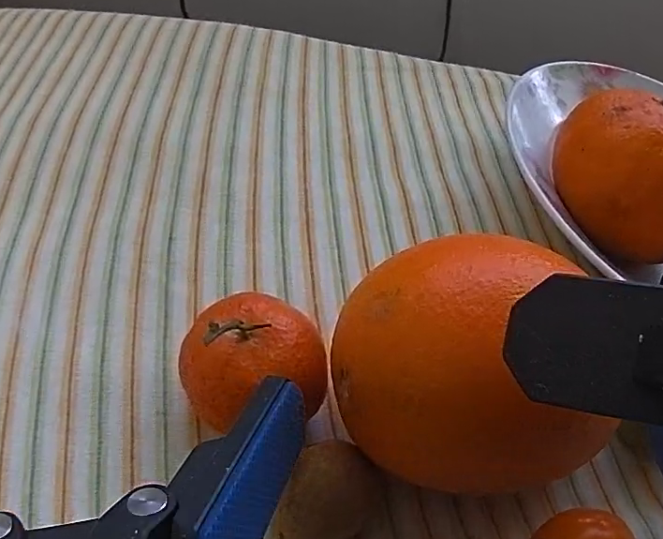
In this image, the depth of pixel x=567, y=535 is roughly 12 cm.
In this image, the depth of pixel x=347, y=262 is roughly 19 cm.
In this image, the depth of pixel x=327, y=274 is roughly 19 cm.
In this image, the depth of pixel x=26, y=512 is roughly 12 cm.
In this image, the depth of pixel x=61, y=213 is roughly 18 cm.
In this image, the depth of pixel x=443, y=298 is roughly 11 cm.
